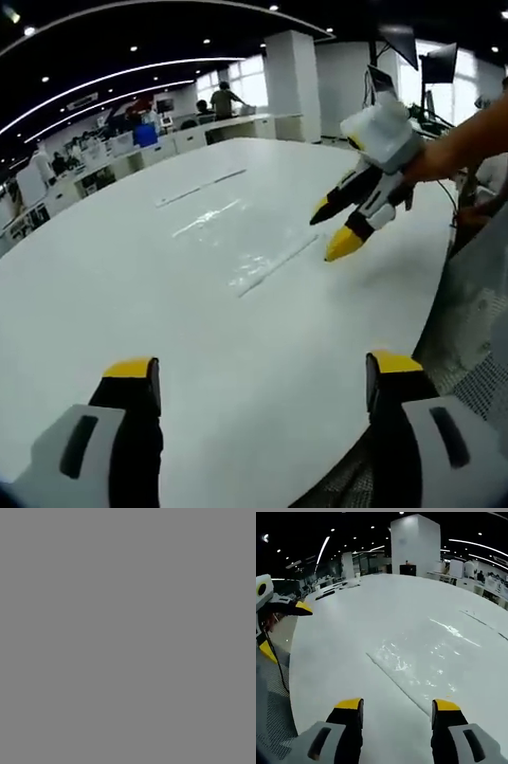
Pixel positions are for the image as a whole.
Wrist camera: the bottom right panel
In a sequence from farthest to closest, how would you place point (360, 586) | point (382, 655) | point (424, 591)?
point (360, 586)
point (424, 591)
point (382, 655)

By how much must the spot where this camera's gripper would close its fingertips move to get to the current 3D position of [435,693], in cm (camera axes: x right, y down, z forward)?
(5.0, 1.7, 1.4)

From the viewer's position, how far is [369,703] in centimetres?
13.9

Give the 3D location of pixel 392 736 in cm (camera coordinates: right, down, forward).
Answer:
(0.8, 12.2, 9.7)

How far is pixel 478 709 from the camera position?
93 millimetres

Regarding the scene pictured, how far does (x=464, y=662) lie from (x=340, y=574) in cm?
612.8

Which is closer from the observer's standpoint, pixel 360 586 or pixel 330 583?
pixel 360 586

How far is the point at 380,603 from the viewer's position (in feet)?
1.372

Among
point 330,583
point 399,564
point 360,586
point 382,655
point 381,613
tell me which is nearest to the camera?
point 382,655

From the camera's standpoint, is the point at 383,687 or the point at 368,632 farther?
the point at 368,632

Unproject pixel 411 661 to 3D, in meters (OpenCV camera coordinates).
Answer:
(0.052, 0.042, 0.190)

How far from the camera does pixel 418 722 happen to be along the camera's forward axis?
0.352 feet

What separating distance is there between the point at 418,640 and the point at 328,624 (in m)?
0.288

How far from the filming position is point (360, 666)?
194 mm

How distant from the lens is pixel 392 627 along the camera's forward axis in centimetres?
28.1

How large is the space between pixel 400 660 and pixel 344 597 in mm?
538

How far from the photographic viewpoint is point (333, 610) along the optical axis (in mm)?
439

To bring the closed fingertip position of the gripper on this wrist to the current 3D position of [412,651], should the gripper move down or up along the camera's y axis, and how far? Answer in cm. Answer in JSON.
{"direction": "up", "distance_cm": 3.8}

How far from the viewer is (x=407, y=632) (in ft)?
0.842

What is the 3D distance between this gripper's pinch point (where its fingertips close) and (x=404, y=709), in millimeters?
32

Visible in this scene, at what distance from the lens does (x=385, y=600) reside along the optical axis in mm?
448

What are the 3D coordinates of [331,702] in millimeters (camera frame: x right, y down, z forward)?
(-84, 99, 141)

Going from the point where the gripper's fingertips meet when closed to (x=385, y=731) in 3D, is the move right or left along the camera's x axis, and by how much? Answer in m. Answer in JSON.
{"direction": "left", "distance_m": 0.027}

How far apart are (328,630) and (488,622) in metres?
0.568

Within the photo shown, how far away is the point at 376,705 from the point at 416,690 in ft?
0.208

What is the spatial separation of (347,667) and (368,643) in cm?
7.2

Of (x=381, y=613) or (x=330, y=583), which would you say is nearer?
(x=381, y=613)
